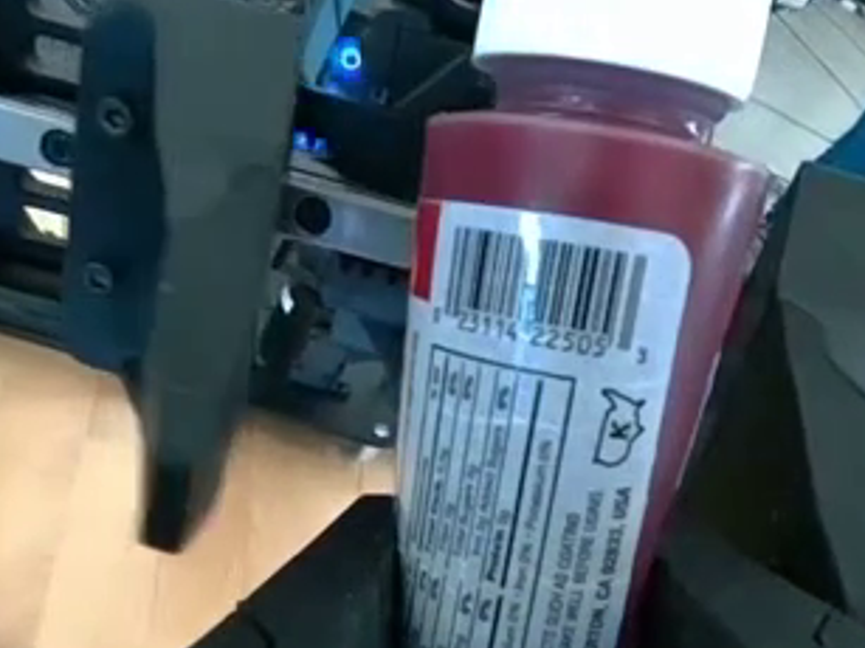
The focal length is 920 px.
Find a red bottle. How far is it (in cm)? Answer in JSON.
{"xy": [587, 218], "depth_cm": 7.8}
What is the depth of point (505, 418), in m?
0.08
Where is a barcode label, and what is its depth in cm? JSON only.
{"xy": [562, 285], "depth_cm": 7.9}
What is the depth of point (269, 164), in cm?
11.5
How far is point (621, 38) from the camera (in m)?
0.08
